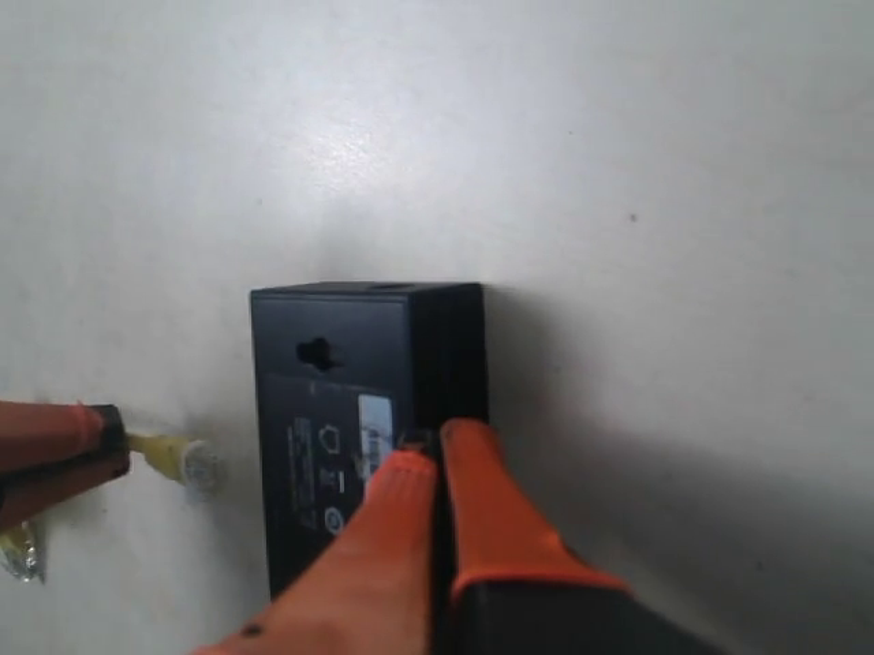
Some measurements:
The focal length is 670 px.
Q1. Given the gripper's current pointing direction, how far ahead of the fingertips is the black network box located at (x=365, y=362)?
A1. 12 mm

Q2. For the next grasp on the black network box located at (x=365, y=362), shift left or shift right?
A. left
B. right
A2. A

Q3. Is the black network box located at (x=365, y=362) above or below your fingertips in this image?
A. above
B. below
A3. A

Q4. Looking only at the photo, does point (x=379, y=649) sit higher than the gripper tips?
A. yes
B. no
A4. B

